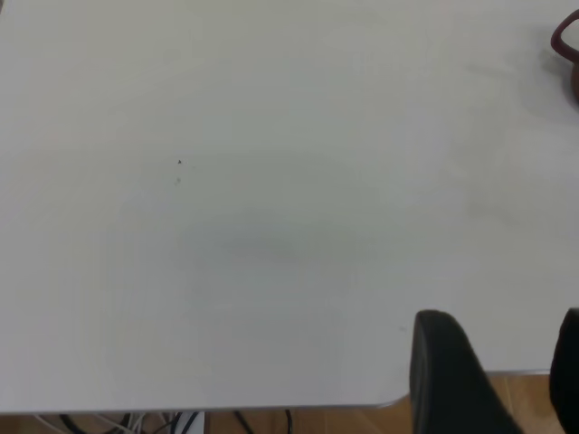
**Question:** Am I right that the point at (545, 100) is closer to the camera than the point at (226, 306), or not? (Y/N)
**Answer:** N

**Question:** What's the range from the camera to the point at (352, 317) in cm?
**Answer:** approximately 47.8 centimeters

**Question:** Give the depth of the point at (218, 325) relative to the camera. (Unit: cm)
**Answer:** approximately 47.4 centimeters

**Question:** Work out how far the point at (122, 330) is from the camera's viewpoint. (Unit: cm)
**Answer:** approximately 47.1 centimeters

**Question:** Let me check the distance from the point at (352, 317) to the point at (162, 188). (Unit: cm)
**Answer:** approximately 21.7 centimeters

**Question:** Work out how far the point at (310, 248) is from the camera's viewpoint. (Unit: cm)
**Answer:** approximately 50.6 centimeters

